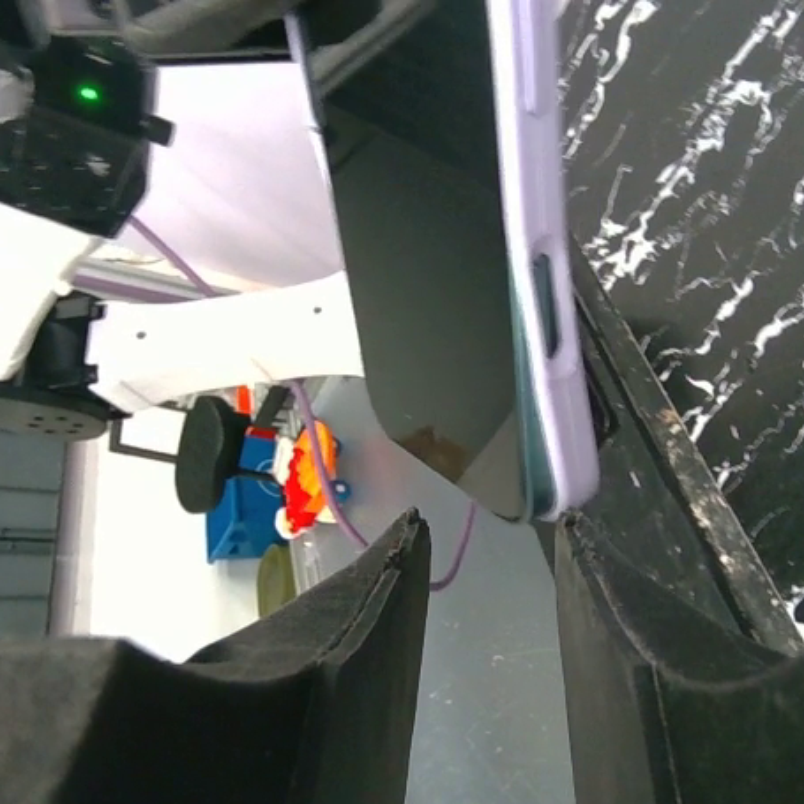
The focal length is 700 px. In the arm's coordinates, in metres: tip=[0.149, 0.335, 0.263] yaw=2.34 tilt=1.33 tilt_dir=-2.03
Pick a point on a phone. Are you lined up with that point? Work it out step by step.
Phone: pixel (446, 131)
Going straight down, the gripper lands at: (500, 524)
Offset right in the picture ~ 0.034 m (as if seen from straight overhead; perspective puts the point's pixel left of the landing spot)
Offset up in the picture ~ 0.061 m
Picture right, in the arm's axes = (cos(yaw), sin(yaw)) = (cos(2.34), sin(2.34)) = (-0.696, 0.718)
Picture up, in the arm's axes = (-sin(yaw), cos(yaw)) = (-0.718, -0.696)
Move = offset right * picture right + offset up * picture up = 0.034 * (-0.696, 0.718) + 0.061 * (-0.718, -0.696) = (-0.067, -0.018) m
Target = tip + move = (0.149, 0.335) + (-0.067, -0.018) = (0.082, 0.317) m
Distance to move = sqrt((-0.067)**2 + (-0.018)**2) = 0.069 m
Lined up (within 0.02 m)? 0.069 >= 0.02, so no
